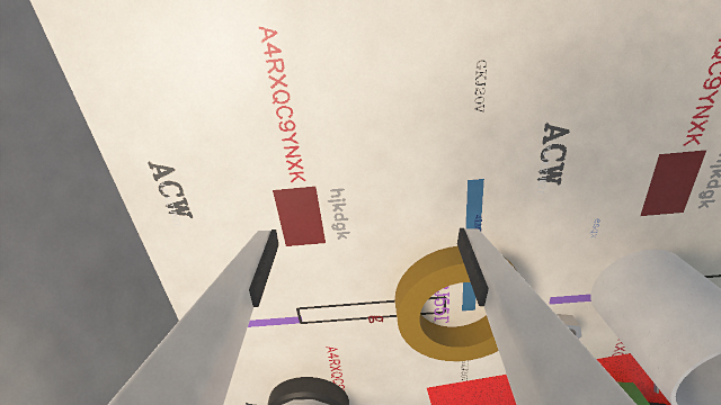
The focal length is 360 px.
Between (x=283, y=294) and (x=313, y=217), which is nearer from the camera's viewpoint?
(x=313, y=217)

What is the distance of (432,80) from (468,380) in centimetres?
31.6

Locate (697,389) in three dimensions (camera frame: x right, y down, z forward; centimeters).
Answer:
(25.8, 14.3, 27.3)

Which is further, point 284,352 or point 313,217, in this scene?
point 284,352

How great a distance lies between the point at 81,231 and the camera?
40.0 cm

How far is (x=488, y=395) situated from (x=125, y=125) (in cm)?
43.1

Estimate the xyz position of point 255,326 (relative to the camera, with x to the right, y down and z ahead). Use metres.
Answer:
(-0.101, 0.120, 0.344)

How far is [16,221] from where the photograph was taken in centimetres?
32.8

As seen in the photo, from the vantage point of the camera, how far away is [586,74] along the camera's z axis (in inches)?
9.31

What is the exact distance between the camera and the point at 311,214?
0.937 feet

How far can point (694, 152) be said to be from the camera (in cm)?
26.2

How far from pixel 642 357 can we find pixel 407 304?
177mm

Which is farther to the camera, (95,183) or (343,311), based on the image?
(95,183)

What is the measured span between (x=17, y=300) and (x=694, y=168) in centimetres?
57.5

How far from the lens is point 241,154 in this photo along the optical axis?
26.2 cm

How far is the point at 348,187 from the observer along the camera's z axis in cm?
27.5

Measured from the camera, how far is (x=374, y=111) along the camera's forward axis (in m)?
0.25

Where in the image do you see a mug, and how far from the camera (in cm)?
(666, 322), 25.3 cm
